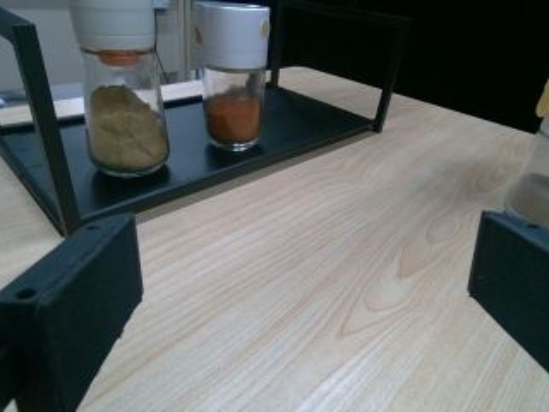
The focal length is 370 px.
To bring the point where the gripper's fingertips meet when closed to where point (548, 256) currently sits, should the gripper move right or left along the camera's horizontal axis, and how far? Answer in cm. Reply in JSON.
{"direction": "right", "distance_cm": 5.1}

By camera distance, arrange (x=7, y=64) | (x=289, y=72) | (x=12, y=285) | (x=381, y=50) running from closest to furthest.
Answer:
1. (x=12, y=285)
2. (x=289, y=72)
3. (x=381, y=50)
4. (x=7, y=64)

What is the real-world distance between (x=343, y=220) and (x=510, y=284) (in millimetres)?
251

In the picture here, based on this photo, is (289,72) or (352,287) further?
(289,72)

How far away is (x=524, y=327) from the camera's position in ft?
0.285

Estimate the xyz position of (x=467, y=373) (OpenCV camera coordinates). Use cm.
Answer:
(11.2, 9.7, 21.8)

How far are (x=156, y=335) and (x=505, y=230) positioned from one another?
19.1cm

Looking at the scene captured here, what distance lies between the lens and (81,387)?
0.222ft

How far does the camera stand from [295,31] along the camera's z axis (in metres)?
1.304

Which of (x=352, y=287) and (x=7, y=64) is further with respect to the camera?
(x=7, y=64)

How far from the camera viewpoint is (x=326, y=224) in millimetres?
333

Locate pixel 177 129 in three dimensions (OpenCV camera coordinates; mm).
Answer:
(-119, -94, 455)

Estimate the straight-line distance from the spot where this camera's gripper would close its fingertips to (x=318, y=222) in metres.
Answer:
0.224

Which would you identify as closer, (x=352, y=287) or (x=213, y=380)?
(x=213, y=380)

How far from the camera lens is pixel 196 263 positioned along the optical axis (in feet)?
0.896

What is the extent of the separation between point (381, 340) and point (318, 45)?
1167mm

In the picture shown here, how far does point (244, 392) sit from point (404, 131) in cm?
47.1

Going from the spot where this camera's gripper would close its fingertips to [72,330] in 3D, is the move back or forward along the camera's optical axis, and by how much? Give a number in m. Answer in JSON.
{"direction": "back", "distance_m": 0.049}

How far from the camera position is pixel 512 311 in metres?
0.091

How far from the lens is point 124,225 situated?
3.35 inches

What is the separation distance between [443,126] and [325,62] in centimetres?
70.6

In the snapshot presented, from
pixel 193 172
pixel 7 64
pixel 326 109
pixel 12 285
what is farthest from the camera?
pixel 7 64

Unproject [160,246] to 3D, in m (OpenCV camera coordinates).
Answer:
(-0.088, 0.031, 0.285)

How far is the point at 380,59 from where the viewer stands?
1.036 meters

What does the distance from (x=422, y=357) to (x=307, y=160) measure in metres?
0.266

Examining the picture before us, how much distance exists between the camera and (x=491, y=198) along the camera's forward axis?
1.331 feet

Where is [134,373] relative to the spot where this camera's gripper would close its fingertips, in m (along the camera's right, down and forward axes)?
(-0.081, 0.081, 0.082)
